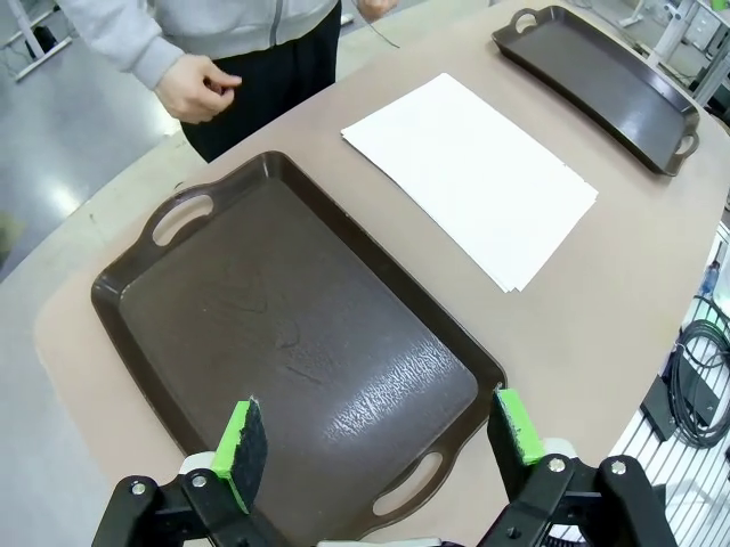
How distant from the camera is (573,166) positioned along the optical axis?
52.6 centimetres

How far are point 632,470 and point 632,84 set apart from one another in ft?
2.695

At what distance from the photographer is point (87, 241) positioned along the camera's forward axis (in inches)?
55.00

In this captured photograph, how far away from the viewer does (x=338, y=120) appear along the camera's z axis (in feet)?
1.750

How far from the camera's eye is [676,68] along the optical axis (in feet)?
6.447

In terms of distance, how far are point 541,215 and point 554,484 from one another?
18.30 inches

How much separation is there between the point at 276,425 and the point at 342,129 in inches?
14.87

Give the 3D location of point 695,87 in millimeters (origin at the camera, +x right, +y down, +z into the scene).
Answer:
(2148, -1234, 1815)

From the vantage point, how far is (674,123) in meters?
0.587

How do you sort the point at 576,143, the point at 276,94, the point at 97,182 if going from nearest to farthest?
the point at 576,143 < the point at 276,94 < the point at 97,182

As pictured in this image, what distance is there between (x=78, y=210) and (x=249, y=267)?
1.505 m

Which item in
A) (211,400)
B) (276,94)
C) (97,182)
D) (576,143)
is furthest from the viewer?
(97,182)

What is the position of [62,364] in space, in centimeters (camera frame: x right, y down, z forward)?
(-35.8, 10.3, 39.2)

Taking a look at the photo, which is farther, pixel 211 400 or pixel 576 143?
pixel 576 143

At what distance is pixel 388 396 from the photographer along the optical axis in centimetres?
39.6

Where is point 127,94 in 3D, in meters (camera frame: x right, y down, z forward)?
(-1.190, -0.930, 1.699)

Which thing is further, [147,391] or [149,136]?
[149,136]

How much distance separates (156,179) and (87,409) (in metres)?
1.366

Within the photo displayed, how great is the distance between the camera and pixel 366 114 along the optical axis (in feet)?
1.770

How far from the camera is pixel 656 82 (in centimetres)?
61.2

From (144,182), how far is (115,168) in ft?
0.649

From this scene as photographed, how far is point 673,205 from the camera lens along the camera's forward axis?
0.517 meters
